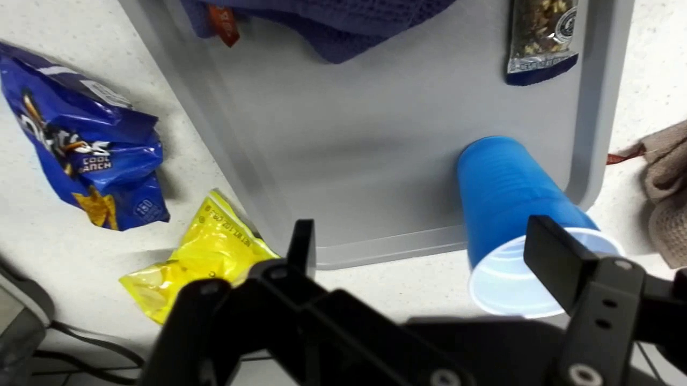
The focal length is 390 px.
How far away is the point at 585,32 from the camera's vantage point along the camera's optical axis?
10.36 inches

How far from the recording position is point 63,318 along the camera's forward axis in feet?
1.684

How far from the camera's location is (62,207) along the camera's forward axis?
384 millimetres

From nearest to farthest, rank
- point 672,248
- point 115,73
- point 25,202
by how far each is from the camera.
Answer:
point 115,73 < point 672,248 < point 25,202

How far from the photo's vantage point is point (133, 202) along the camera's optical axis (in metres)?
0.311

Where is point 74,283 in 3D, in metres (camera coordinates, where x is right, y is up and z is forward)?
(-0.323, -0.113, 0.464)

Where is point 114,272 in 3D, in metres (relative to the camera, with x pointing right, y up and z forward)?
(-0.268, -0.097, 0.451)

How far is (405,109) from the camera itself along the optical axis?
0.303 meters

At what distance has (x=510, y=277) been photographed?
291mm

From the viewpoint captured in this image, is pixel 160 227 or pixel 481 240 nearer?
pixel 481 240

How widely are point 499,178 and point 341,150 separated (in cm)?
12.8

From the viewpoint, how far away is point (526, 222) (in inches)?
8.92

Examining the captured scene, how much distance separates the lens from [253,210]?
35.8cm

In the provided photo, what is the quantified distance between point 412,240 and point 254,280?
292 millimetres

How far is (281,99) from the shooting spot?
30.1cm

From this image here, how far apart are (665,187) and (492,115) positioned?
0.167 meters

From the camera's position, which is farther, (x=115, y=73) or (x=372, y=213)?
(x=372, y=213)

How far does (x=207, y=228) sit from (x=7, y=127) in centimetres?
18.1

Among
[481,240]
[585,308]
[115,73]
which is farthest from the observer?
[115,73]

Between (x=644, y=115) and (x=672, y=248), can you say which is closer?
(x=644, y=115)

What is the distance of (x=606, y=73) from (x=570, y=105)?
0.116 ft

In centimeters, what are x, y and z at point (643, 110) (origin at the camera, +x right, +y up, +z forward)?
(23.0, 6.0, 30.4)

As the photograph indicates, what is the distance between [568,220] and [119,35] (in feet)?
1.037
